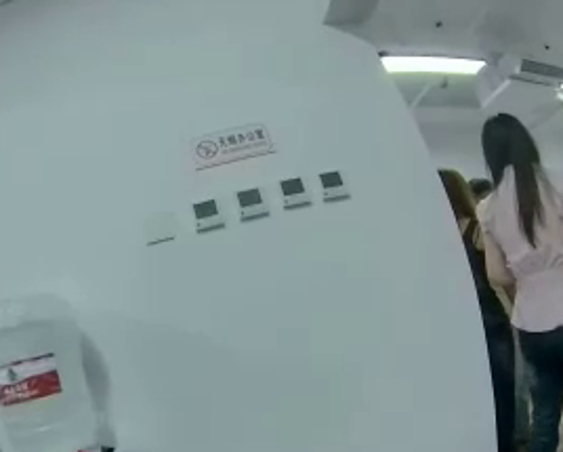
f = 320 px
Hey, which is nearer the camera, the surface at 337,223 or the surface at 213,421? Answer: the surface at 213,421
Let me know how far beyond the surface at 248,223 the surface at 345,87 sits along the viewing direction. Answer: 25.9 cm
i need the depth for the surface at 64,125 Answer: 101.9 cm
